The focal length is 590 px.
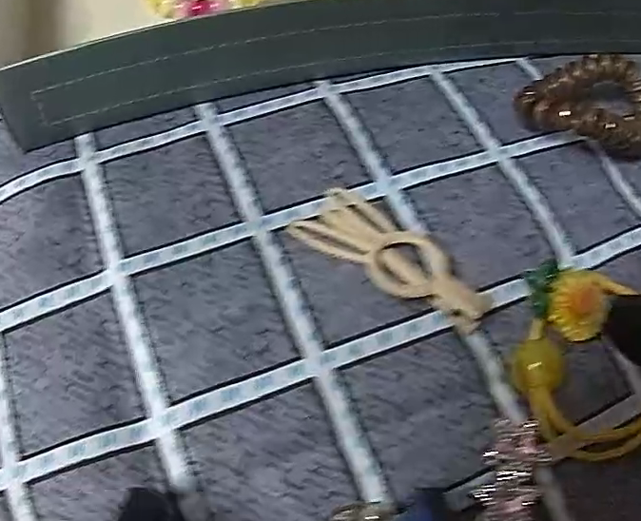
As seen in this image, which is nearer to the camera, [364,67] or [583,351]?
[583,351]

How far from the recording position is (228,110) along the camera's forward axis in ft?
0.60

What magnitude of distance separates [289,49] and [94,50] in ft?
0.20

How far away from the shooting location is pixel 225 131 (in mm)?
178

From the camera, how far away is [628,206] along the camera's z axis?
172 millimetres

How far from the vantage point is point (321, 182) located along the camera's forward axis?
0.552 ft

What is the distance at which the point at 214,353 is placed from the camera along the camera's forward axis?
0.14 meters

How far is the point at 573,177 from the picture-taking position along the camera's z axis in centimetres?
17.6

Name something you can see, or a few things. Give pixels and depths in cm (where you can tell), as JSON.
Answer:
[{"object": "pink crystal clip", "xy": [512, 491], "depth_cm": 12.0}, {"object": "yellow sunflower hair tie", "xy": [583, 357]}, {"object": "grey tray", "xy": [336, 67], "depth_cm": 18.9}, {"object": "beige hair clip", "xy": [393, 258], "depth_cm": 15.2}, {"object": "brown coil hair tie", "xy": [592, 106]}]

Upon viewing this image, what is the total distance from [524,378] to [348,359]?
1.73 inches

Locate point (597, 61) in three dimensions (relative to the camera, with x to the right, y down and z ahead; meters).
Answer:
(0.099, -0.074, 0.186)

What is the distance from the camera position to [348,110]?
0.18m

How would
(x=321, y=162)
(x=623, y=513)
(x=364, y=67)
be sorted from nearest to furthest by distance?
(x=623, y=513) < (x=321, y=162) < (x=364, y=67)

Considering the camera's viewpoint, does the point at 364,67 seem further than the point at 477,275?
Yes

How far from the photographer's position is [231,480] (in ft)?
0.40

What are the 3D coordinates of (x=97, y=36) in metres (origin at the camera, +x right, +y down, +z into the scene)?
(-0.082, -0.088, 0.201)

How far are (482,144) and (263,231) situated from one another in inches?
3.00

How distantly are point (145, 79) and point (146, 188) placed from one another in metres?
0.04
